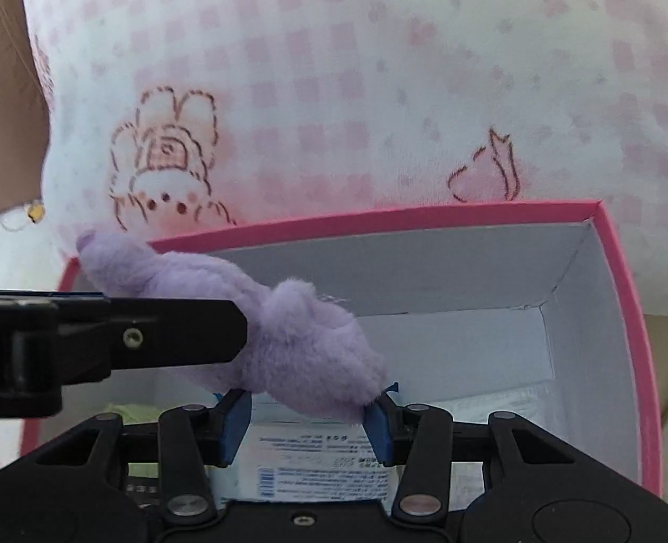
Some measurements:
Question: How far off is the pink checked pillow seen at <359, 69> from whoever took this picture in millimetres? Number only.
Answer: 192

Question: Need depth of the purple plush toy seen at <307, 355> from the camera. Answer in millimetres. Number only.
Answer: 117

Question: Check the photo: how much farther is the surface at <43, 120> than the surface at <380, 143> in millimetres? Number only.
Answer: 98

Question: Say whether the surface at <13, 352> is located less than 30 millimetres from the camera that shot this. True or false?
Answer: False

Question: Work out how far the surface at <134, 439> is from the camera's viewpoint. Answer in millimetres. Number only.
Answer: 77

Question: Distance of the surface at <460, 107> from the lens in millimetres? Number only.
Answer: 187

